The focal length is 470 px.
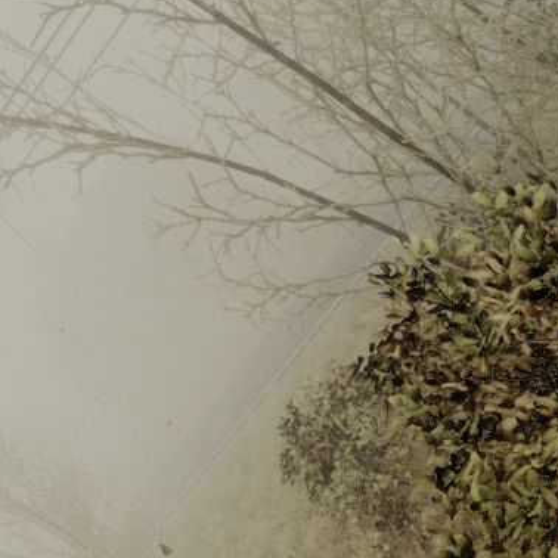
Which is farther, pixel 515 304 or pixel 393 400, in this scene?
pixel 393 400

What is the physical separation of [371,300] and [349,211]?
9.67 meters

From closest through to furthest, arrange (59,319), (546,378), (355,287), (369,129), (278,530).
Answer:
(546,378) < (369,129) < (278,530) < (355,287) < (59,319)

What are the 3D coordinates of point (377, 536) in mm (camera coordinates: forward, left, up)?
(7920, -1342, -3677)

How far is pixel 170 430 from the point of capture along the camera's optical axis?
31.4m

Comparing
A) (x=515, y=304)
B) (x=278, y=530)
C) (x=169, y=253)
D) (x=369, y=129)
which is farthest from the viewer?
(x=169, y=253)

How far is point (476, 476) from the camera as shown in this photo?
4.00 metres

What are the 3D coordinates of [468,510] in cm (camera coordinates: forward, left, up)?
(393, -131, -160)

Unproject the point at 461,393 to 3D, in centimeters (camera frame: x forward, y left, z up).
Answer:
(398, -133, -81)

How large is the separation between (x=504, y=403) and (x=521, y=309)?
1160 millimetres

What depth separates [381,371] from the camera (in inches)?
196

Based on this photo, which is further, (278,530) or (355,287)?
(355,287)

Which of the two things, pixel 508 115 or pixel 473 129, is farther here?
pixel 473 129

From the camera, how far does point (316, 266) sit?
26411 mm

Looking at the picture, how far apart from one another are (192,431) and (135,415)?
20.2 m

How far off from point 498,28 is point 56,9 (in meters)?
5.22

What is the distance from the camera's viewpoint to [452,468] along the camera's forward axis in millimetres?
4304

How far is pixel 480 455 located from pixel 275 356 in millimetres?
16507

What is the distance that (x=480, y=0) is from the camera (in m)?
5.73

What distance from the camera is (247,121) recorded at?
6105 mm
